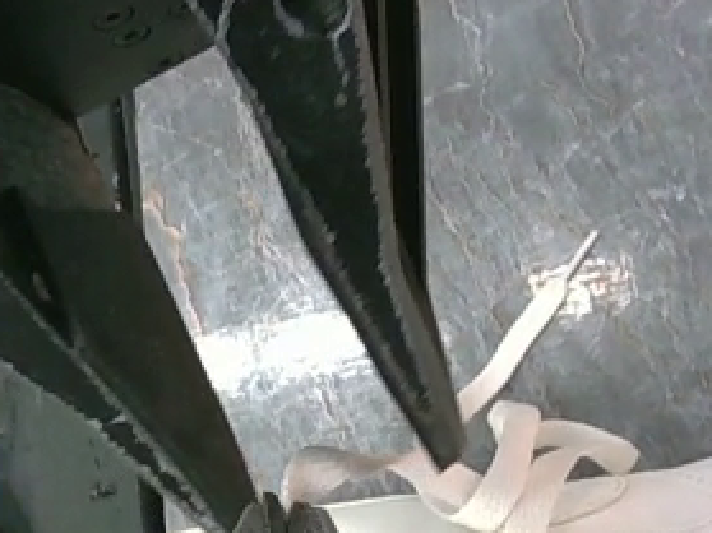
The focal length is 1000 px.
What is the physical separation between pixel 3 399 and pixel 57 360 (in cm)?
24.7

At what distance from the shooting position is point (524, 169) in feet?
1.09

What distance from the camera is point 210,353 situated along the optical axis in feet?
1.13

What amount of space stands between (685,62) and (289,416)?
0.17 m

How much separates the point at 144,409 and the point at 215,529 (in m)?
0.03

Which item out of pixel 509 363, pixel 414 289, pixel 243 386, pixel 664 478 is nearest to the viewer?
pixel 414 289

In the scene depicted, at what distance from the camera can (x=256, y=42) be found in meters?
0.11

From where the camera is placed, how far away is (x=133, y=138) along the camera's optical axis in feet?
1.24

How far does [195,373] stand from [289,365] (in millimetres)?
169

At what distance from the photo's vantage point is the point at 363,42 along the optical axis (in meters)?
0.12

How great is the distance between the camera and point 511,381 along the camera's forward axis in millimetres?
314

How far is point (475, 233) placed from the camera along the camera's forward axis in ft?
1.08

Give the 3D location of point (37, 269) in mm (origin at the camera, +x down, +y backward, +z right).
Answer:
(0, -131, -42)

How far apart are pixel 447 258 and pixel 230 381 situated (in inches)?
3.32

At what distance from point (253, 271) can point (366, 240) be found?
8.82 inches

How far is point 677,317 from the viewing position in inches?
12.03

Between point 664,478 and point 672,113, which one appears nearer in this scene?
point 664,478

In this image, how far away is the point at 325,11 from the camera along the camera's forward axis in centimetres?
11.0

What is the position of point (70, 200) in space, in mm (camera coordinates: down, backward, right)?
(-10, -150, -43)

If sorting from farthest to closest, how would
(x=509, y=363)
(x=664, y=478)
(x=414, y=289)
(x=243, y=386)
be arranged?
(x=243, y=386)
(x=509, y=363)
(x=664, y=478)
(x=414, y=289)

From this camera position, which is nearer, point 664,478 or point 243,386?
point 664,478

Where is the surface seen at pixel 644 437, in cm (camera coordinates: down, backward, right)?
(5.1, -29.8, 8.6)
